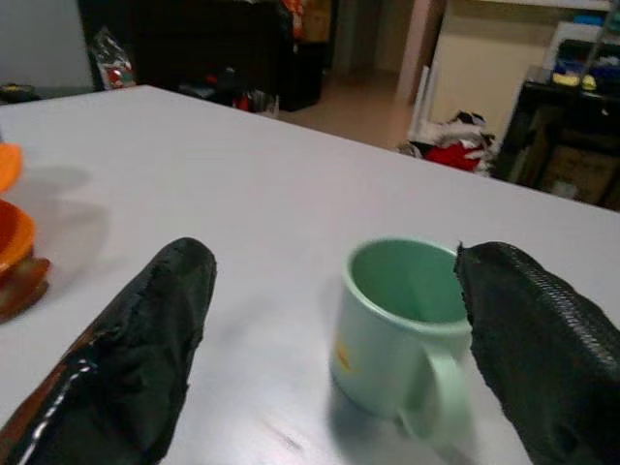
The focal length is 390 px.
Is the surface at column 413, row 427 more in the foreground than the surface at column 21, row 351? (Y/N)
Y

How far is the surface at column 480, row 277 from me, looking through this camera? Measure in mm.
about 85 millimetres

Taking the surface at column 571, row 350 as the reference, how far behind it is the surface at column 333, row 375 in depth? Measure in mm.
about 193 millimetres

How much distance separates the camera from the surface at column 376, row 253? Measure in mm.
about 251 millimetres

